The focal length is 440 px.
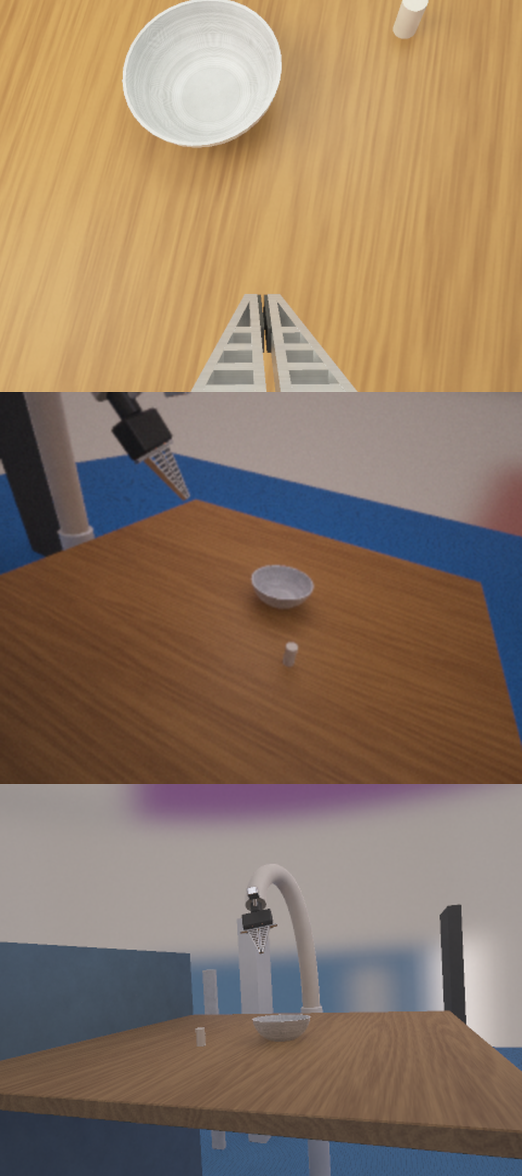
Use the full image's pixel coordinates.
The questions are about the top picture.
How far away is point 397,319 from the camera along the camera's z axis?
389 mm

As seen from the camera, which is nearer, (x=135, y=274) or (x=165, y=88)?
(x=135, y=274)

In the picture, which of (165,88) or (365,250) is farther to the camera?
(165,88)

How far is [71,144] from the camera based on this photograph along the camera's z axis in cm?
45.6

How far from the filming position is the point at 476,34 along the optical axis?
44.6 cm

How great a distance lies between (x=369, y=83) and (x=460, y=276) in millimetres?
200

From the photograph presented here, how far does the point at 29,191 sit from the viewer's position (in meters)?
0.448

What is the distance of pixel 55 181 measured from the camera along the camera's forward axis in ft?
1.469

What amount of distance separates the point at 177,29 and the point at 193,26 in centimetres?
1.7

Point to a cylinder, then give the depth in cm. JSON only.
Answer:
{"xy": [409, 18], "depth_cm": 41.9}

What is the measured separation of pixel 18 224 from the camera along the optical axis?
440 mm

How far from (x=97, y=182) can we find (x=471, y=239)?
36.3 centimetres

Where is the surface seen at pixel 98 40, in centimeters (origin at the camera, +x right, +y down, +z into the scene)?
(-18.4, -17.6, 48.4)

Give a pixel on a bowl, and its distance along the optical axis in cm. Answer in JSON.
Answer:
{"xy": [203, 72], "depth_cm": 45.8}

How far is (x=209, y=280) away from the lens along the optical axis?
0.410 meters

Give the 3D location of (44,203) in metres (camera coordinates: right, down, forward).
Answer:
(-0.227, 0.007, 0.443)

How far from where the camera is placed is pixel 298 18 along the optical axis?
46.8cm

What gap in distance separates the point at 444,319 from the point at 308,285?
0.387 feet
